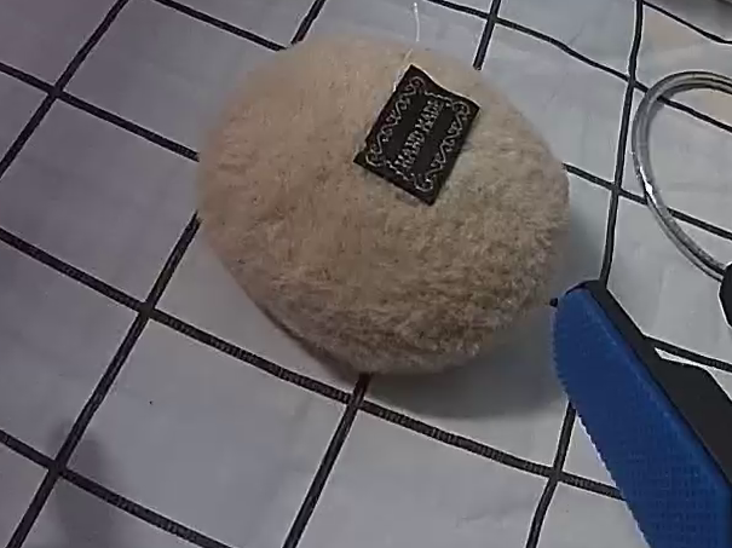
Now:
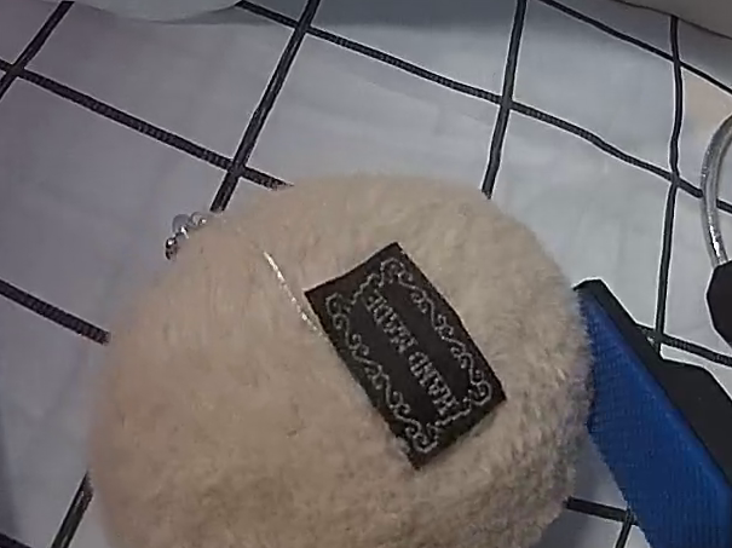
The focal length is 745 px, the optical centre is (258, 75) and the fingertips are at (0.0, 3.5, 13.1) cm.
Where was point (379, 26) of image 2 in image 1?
out of view
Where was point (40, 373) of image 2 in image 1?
[145, 180]
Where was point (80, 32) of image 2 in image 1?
out of view
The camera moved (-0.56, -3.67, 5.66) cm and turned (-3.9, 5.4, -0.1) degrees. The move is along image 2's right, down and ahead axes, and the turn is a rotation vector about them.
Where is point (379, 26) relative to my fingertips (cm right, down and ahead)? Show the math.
In image 1: out of view, so can't triangulate
Depth by eye ≈ 16.4 cm
Right of the camera = (x - centre x) · depth / focal length = (379 - 258) · 16.4 / 745 = 2.7 cm
Down from the camera = (y - centre y) · depth / focal length = (26 - 75) · 16.4 / 745 = -1.1 cm
From the fingertips = (right, down, depth) - fingertips = (2.7, -1.1, 16.4) - (0.0, 3.5, 13.1) = (2.7, -4.6, 3.3) cm
Between the fingers? no
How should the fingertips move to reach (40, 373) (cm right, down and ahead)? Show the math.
In image 1: (145, 180)
Lens distortion: too large to triangulate
Depth by eye ≈ 11.2 cm
Right of the camera ≈ -3.6 cm
Down from the camera ≈ 4.9 cm
From the fingertips = (right, down, depth) - fingertips = (-3.6, 4.9, 11.2) - (0.0, 3.5, 13.1) = (-3.6, 1.4, -1.9) cm
Between the fingers? maybe
